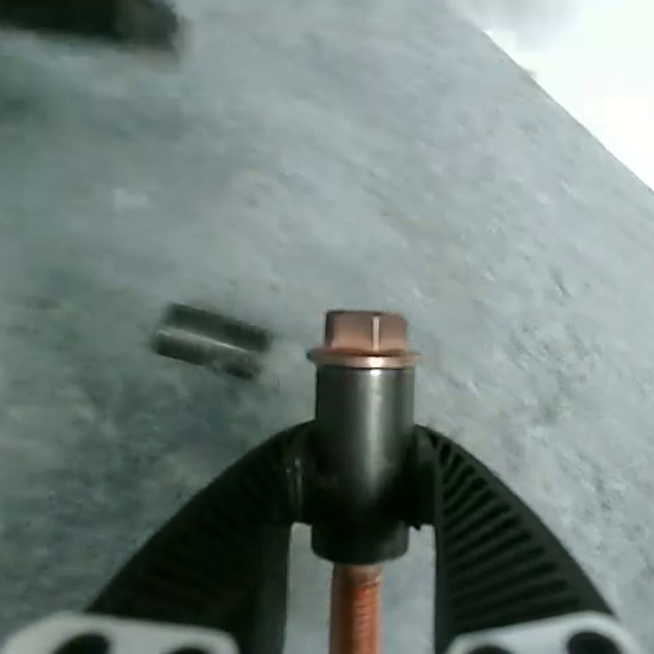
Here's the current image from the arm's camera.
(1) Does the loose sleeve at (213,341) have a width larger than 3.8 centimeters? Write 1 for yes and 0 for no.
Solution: 0
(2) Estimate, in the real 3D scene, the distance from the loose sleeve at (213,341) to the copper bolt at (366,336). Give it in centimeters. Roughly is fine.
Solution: Approximately 10 centimeters.
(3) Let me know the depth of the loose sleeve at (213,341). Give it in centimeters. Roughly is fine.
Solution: Estimated at 20 centimeters.
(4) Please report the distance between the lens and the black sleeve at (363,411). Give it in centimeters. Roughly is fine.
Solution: It's roughly 11 centimeters from the lens.
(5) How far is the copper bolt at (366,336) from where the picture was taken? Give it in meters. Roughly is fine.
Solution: Depth: 0.12 meters.
